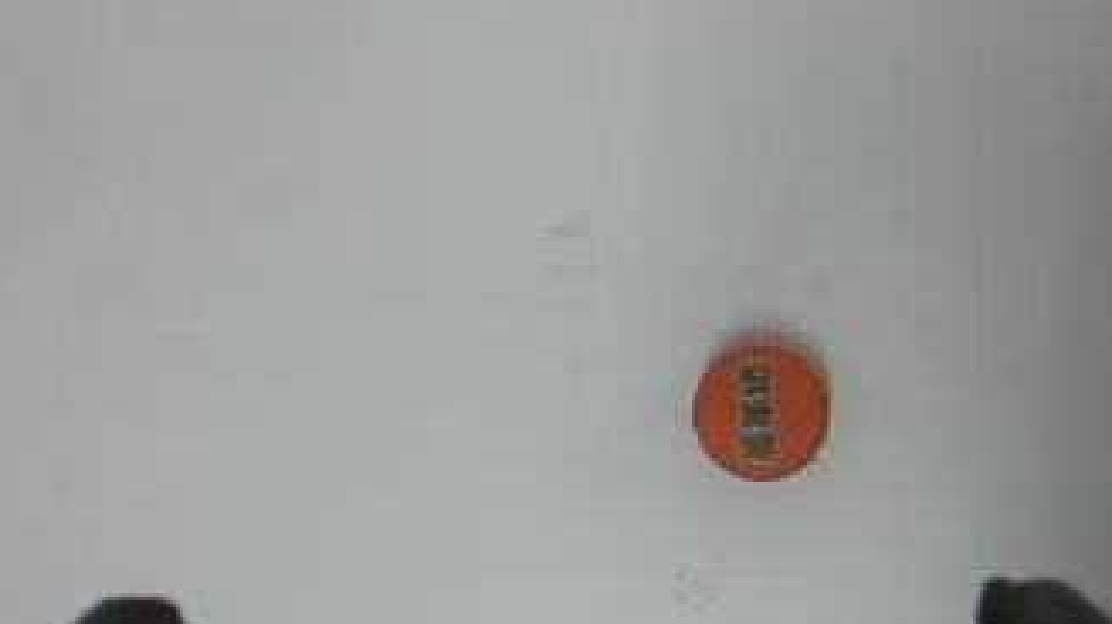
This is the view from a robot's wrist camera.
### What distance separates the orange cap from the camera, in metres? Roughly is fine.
approx. 0.35m

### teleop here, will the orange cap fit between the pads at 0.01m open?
no

